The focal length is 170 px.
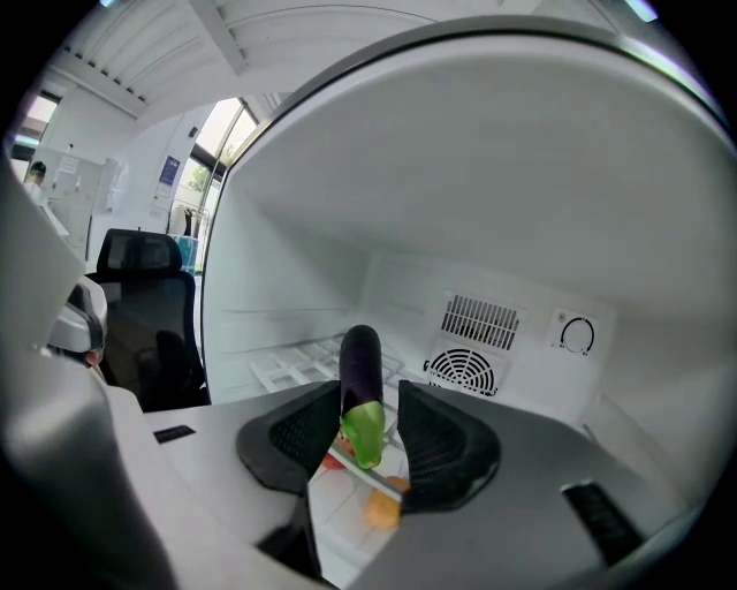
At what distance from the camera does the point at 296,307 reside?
0.184 m

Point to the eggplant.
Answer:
(362,363)

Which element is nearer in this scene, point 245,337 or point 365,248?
point 245,337

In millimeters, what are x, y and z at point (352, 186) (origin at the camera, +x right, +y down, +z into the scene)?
(-9, -59, 85)

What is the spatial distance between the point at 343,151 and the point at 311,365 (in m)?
0.173

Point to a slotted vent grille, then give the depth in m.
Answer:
(465,369), 0.185 m

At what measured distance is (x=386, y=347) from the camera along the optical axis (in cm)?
24.9

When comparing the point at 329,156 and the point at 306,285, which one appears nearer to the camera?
the point at 329,156

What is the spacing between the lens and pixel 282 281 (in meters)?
0.162

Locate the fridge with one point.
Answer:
(483, 197)

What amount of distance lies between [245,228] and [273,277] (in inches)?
1.99

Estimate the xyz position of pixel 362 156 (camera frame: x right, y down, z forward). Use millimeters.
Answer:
(-3, -58, 61)

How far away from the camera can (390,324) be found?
24.7 centimetres

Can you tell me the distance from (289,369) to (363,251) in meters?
0.177

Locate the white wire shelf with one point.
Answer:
(288, 363)

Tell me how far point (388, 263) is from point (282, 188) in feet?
0.575

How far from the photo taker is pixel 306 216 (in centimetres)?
14.1

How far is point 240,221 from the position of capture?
114mm

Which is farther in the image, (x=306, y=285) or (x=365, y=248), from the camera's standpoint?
(x=365, y=248)

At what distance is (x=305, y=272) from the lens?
0.181 m

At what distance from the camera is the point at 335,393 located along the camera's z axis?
91 millimetres

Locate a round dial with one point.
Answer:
(576, 334)
